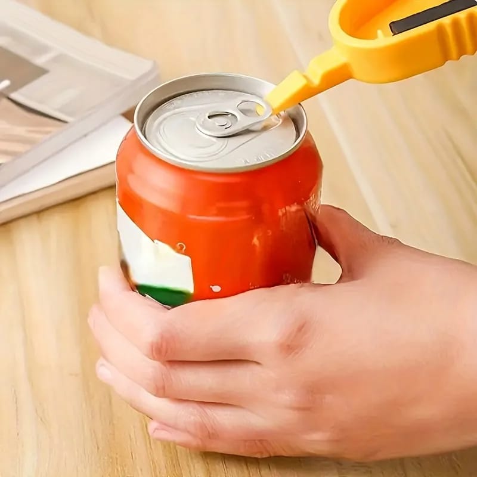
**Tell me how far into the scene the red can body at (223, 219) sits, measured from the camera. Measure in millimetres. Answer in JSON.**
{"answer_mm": 344}

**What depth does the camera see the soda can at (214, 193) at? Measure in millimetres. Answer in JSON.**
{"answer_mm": 343}

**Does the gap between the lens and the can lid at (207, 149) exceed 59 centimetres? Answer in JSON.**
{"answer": false}

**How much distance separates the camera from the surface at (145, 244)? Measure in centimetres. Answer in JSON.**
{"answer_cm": 36.2}

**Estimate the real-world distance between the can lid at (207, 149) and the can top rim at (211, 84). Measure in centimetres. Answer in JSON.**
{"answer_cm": 3.6}

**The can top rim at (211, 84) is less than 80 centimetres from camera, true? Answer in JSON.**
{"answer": true}

